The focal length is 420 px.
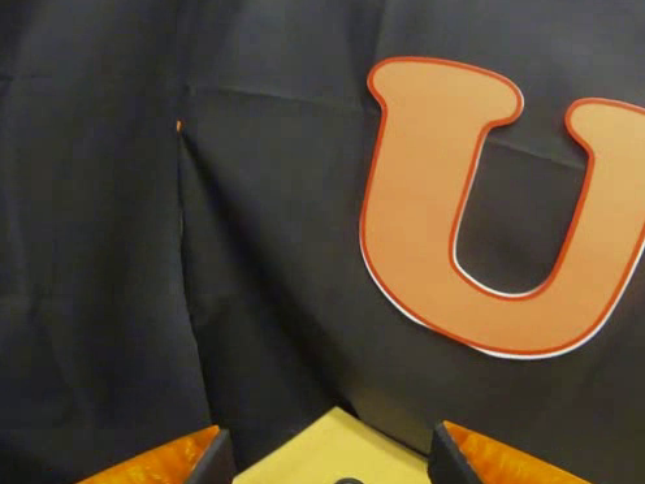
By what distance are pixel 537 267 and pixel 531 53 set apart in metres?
0.218

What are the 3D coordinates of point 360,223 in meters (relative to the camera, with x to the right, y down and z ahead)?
(0.041, -0.023, 0.440)

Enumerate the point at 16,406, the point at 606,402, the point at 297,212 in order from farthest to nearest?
1. the point at 16,406
2. the point at 297,212
3. the point at 606,402

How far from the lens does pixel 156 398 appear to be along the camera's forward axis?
0.687 metres

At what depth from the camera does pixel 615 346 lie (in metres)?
0.289

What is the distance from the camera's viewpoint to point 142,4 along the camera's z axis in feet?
1.439

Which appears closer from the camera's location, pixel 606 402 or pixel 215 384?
pixel 606 402

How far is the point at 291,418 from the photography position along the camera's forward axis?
68.3cm

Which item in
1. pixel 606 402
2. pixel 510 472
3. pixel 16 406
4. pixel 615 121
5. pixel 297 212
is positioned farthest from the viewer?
pixel 16 406

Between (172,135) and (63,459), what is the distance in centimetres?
77.7

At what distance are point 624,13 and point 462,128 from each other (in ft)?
0.681

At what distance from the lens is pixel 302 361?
595mm

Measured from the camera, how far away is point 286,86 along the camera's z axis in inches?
18.27

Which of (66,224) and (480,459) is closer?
(480,459)

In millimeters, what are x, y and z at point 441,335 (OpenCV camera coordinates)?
(122, 108, 404)

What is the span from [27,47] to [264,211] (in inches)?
16.30

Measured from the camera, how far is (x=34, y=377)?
56.2 cm

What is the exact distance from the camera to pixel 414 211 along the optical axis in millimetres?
399

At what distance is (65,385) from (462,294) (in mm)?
673

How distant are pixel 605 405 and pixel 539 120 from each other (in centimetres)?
30.5

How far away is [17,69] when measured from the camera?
380 millimetres

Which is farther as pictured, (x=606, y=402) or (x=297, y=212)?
(x=297, y=212)

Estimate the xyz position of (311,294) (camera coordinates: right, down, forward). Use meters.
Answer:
(-0.014, 0.073, 0.507)
